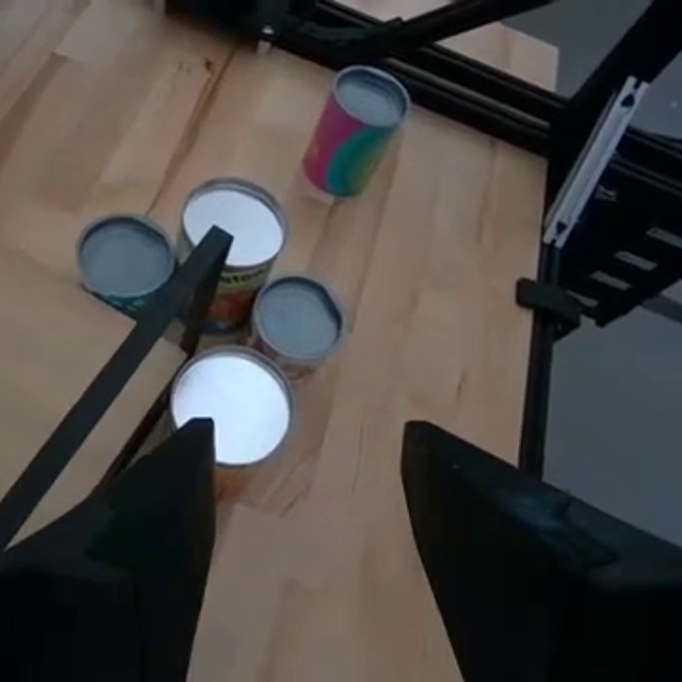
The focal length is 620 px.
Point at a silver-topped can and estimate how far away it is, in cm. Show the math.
Location: (125, 249)
Edge pixels: (93, 293), (153, 222)
Apparent span = √((153 − 93)² + (293 − 222)²) = 93 px
Actual span ≈ 6.5 cm
Distance from the camera = focal length × actual span ÷ apparent span = 620 × 6.5 ÷ 93 = 43.3 cm
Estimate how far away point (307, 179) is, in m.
0.543
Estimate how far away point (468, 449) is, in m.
0.093
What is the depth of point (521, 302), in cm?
53.5
